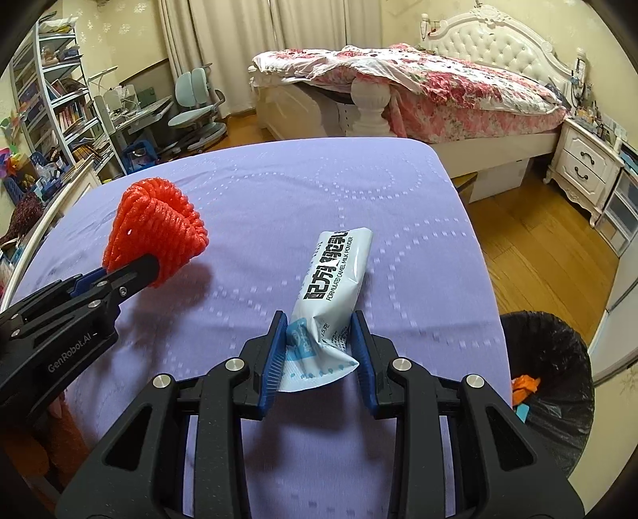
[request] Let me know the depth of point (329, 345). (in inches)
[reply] 3.7in
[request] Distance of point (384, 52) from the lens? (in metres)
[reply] 1.476m
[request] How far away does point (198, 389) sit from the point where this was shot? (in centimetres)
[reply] 6.5cm
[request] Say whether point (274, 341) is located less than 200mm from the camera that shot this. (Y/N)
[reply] Y
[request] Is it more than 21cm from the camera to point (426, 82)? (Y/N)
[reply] Y
